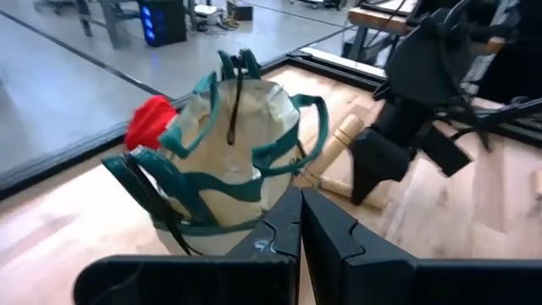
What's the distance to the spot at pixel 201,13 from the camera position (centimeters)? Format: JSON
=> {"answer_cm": 397.0}
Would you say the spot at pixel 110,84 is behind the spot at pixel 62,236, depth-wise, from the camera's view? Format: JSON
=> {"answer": true}
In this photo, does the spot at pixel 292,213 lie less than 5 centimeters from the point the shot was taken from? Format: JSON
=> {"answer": false}
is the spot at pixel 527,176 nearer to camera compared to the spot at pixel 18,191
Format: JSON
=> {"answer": false}
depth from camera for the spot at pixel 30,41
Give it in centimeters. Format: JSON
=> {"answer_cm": 321.1}
